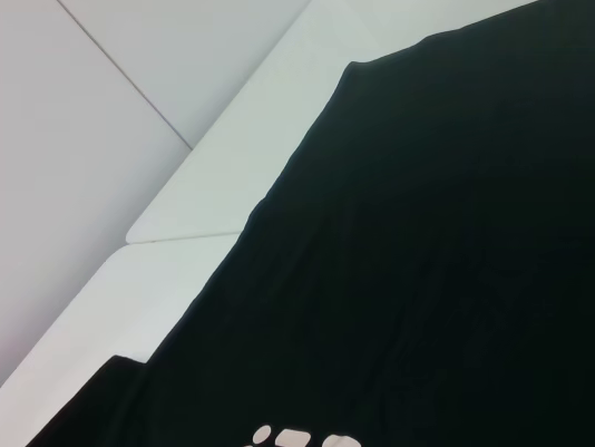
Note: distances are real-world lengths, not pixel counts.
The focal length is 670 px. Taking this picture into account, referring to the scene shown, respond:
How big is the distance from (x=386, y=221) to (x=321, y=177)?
133 mm

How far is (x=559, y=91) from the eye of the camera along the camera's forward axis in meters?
0.496

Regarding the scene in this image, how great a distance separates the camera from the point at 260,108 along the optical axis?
0.881 m

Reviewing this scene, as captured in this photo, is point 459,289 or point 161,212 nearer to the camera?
point 459,289

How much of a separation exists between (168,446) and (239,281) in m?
0.154

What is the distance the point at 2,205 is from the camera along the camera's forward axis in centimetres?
80.2

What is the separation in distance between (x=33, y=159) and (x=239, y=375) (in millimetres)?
469

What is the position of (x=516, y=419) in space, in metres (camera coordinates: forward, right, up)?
(0.326, 0.106, -0.095)

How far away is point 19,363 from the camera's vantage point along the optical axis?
2.653 feet

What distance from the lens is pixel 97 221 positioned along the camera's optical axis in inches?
34.37

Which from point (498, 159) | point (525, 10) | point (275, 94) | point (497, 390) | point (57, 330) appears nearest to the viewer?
point (497, 390)

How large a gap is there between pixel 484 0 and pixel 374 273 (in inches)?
14.42

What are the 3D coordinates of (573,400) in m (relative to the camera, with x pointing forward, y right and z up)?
(0.315, 0.129, -0.083)

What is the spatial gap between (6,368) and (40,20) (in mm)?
411

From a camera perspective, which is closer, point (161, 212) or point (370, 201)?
point (370, 201)

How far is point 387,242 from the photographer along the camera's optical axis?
494 mm

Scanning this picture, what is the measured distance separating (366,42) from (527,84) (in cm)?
31.4

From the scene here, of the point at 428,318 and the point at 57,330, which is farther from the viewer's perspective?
the point at 57,330

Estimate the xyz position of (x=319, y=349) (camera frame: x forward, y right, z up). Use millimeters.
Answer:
(455, 15, -85)

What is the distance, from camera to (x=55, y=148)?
33.13 inches

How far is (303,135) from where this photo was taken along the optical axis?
0.731m

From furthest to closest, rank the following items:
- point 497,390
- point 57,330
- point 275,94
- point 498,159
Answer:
point 275,94 → point 57,330 → point 498,159 → point 497,390

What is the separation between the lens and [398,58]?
28.35 inches
